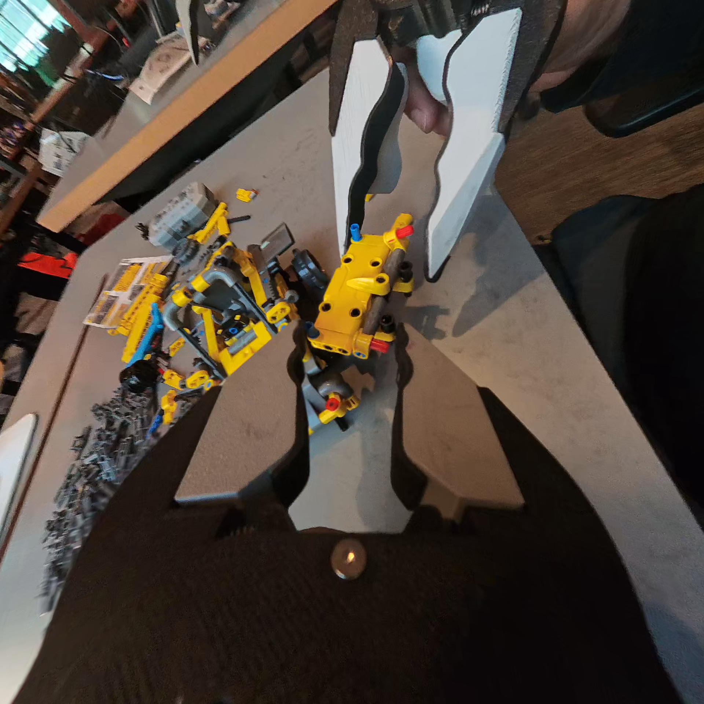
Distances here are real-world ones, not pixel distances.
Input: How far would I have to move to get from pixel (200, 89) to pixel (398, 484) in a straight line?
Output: Straight line: 24.2 in.
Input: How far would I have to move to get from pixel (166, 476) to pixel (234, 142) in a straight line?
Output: Straight line: 23.3 in.
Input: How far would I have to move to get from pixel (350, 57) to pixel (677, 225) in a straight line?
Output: Straight line: 9.6 in.
